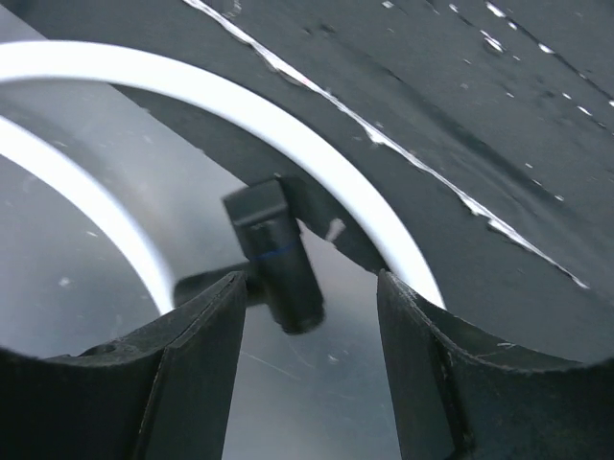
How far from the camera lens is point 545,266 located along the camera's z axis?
0.157 m

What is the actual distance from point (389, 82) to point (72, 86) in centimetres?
13.5

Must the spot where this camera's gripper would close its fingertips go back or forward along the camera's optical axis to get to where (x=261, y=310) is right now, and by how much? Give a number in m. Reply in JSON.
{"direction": "forward", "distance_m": 0.032}

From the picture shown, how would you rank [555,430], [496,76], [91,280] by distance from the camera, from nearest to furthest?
[555,430] < [496,76] < [91,280]

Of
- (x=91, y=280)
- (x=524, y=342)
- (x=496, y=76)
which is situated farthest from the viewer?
(x=91, y=280)

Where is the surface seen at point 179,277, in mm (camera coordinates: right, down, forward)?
(-64, 20, 178)

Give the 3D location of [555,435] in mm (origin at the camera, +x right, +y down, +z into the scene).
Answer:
(29, 24, 45)

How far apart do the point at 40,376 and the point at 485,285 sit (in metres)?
0.159

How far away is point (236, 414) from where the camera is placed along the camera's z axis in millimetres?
200

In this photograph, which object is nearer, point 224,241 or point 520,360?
point 520,360

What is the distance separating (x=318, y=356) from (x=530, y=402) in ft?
0.464

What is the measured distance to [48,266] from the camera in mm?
189

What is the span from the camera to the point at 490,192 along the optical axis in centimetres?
15.2

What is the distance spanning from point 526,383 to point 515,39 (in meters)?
0.139

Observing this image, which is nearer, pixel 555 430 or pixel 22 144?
pixel 555 430

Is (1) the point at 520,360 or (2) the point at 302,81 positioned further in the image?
(2) the point at 302,81

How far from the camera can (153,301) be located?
0.561ft

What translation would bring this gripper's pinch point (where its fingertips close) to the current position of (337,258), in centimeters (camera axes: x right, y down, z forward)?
(1.1, -0.8, 1.8)

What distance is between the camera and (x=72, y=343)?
0.652 ft

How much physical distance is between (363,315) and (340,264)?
1.08 inches

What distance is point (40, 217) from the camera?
0.181m

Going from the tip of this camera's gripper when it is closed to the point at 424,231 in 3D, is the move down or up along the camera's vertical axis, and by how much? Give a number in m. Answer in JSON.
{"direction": "up", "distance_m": 0.020}

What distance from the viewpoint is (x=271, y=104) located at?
145 millimetres

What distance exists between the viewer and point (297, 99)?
150 mm

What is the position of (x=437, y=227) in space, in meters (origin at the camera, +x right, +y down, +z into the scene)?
(0.051, -0.003, 0.157)

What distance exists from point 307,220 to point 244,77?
64 mm

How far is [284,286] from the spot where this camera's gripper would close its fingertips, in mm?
13
